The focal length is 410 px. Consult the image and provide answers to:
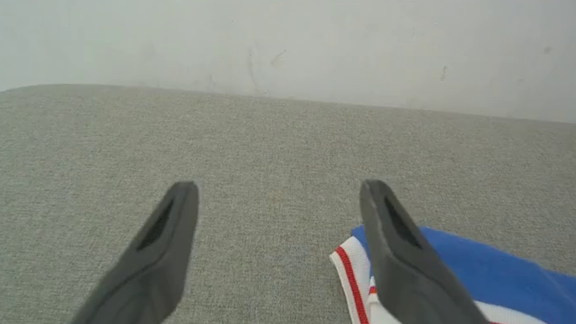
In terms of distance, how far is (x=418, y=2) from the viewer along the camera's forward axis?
521 mm

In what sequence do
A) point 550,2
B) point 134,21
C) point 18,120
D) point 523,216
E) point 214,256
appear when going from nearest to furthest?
point 214,256, point 523,216, point 18,120, point 550,2, point 134,21

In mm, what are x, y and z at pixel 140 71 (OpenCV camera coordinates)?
(-220, -135, 618)

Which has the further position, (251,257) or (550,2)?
(550,2)

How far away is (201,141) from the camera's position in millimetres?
359

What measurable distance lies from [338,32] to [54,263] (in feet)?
1.448

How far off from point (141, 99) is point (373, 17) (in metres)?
0.311

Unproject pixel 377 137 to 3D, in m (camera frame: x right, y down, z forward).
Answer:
(0.083, -0.023, 0.380)

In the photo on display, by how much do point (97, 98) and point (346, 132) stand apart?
0.870 feet

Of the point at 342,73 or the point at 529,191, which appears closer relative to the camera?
the point at 529,191

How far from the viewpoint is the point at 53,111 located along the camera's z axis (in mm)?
408

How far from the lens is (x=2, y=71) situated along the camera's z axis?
63.8cm

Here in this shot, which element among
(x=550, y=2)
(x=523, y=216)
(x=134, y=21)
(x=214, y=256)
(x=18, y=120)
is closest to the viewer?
(x=214, y=256)

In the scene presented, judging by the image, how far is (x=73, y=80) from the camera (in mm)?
637

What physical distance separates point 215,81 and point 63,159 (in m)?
0.316

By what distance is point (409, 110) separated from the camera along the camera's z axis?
17.37 inches

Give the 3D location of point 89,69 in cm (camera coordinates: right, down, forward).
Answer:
(-30.0, -14.0, 62.4)

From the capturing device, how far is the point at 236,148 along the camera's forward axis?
35.0cm

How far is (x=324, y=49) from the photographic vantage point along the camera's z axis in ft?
1.875

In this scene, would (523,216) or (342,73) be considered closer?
(523,216)

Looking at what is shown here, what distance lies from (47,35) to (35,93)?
0.185 metres

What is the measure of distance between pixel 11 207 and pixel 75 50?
15.67 inches

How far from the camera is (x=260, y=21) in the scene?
0.558 metres
